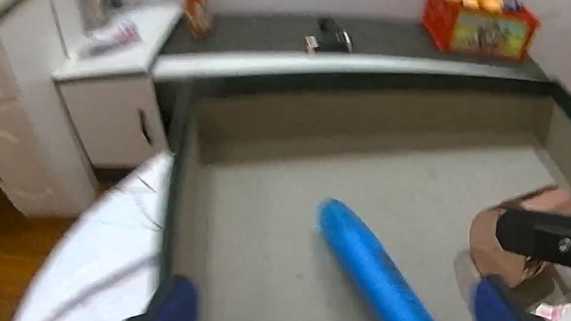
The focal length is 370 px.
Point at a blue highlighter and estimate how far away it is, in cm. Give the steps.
Location: (356, 247)
Endpoints: (364, 296), (400, 272)
Span in pixels = sqrt((400 - 364)^2 + (296 - 272)^2) = 43 px
Physical span: about 2.0 cm
Depth = focal length * physical span / span in pixels = 370 * 2.0 / 43 = 17.2 cm
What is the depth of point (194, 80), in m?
0.210
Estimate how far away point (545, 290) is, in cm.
18.6
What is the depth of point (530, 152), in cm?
27.6
